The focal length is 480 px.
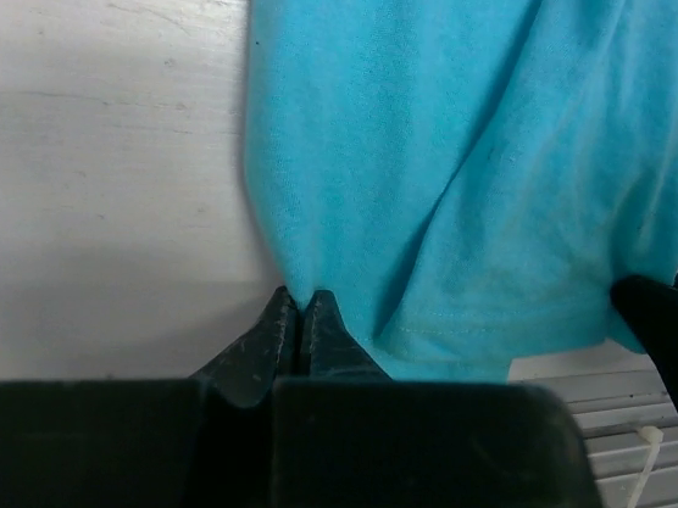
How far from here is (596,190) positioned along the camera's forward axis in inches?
6.44

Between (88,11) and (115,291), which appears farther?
(115,291)

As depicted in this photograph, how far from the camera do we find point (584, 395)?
0.692 feet

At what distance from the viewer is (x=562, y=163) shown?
152 mm

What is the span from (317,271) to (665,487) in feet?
0.824

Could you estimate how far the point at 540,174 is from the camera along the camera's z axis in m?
0.150

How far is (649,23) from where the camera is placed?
0.144 meters

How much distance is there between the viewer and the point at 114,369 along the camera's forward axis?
13.9 centimetres

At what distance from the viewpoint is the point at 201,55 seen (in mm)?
114

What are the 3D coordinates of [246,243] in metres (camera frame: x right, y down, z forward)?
(-0.026, -0.003, 0.137)

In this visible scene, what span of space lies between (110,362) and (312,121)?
0.090 m

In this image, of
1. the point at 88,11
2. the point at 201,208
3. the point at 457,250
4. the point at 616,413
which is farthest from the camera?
the point at 616,413

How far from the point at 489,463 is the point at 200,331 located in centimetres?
12.3

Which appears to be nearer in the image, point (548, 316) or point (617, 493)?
point (548, 316)

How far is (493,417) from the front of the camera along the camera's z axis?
3.3 cm

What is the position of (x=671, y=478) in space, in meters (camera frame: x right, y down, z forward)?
(0.178, 0.120, 0.261)

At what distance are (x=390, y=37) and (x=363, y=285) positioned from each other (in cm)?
7.2

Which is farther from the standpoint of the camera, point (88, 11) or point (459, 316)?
point (459, 316)

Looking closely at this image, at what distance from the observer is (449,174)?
0.146m

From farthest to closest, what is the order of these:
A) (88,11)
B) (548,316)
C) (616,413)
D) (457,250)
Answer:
(616,413) > (548,316) > (457,250) > (88,11)

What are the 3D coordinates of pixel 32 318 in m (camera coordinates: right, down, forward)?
(-0.083, 0.017, 0.126)

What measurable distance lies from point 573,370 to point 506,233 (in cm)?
8.8

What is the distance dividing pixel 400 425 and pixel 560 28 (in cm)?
13.8
